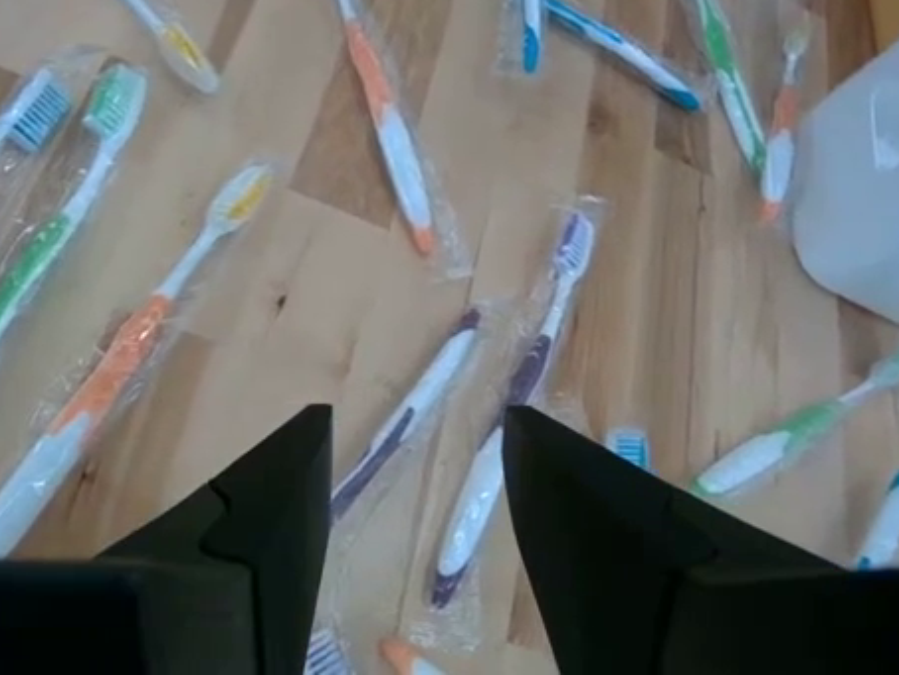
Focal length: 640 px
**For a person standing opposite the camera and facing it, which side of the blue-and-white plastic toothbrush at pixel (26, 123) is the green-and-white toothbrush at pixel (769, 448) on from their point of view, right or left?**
left

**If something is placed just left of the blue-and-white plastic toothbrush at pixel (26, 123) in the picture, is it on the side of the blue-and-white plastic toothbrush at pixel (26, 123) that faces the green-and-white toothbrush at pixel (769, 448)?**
no

